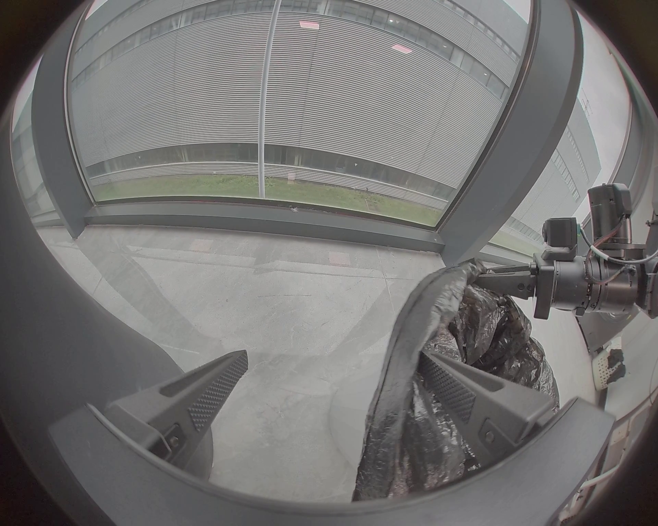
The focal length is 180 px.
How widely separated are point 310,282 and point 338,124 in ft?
1.26

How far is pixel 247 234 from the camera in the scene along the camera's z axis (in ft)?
1.54

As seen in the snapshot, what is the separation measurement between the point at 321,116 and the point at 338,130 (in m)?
0.05

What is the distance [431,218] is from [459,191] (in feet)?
0.45

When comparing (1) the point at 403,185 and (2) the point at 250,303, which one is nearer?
(2) the point at 250,303

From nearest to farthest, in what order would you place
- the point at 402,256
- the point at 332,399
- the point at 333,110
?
the point at 332,399 → the point at 333,110 → the point at 402,256

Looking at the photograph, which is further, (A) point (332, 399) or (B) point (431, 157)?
(B) point (431, 157)

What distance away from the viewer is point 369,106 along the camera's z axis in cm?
32.1

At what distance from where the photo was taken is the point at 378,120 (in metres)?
0.35

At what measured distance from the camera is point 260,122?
1.096ft

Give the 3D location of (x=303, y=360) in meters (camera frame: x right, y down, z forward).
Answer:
(-0.047, 0.176, 0.298)

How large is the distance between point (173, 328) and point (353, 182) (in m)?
0.56

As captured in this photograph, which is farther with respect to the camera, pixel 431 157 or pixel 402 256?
pixel 402 256

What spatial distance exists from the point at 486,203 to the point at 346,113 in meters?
0.45

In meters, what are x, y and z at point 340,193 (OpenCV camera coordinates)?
(0.033, -0.204, 0.498)

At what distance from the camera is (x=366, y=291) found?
1.396 feet

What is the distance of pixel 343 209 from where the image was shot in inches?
21.13

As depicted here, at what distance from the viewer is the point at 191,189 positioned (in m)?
0.44

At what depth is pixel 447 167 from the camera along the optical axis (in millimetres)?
431

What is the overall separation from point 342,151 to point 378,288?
0.36m

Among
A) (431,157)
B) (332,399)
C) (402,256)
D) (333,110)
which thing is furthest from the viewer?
(402,256)

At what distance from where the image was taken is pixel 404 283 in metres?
0.47

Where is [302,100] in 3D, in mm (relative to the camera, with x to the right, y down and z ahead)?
(-58, -365, 308)
